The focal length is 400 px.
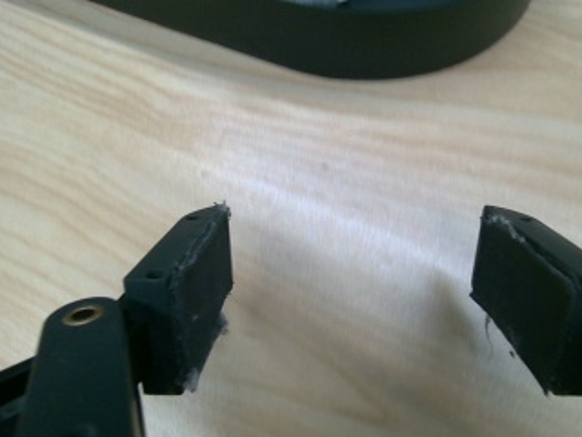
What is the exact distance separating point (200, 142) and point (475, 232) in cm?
9.5

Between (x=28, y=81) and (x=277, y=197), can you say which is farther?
(x=28, y=81)

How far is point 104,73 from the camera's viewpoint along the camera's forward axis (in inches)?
6.18

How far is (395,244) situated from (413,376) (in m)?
0.037

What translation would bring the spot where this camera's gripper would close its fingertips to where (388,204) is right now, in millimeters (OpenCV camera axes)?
(13, -11, 11)

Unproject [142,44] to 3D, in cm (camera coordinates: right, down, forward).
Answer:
(-5.9, -7.0, 16.2)

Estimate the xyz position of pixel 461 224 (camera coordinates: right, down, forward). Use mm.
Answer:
(52, 2, 118)

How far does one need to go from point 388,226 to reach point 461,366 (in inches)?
1.72

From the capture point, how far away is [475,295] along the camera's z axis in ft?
0.351

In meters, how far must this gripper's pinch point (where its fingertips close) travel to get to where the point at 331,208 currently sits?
0.016

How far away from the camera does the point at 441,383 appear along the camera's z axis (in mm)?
100

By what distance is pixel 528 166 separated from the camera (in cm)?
12.4

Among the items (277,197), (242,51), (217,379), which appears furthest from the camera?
(242,51)

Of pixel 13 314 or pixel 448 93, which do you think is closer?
pixel 13 314

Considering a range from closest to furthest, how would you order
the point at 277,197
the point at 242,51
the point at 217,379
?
1. the point at 217,379
2. the point at 277,197
3. the point at 242,51

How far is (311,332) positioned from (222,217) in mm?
42

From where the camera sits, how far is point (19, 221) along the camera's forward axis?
13.2 centimetres

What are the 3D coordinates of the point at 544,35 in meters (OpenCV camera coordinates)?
(0.100, -0.072, 0.147)

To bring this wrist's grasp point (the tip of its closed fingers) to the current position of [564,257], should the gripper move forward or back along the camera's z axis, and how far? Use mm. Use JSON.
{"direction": "back", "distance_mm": 45}

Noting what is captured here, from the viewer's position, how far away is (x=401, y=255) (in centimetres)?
11.5

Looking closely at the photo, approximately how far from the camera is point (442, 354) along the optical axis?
0.338 feet

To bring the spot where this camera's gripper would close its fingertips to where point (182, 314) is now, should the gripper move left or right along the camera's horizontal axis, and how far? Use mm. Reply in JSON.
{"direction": "left", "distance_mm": 36}

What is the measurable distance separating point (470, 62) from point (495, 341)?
0.102 meters

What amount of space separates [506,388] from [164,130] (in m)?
0.133

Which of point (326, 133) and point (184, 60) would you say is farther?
point (184, 60)

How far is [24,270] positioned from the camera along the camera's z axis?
0.124 metres

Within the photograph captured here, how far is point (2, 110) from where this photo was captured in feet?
0.502
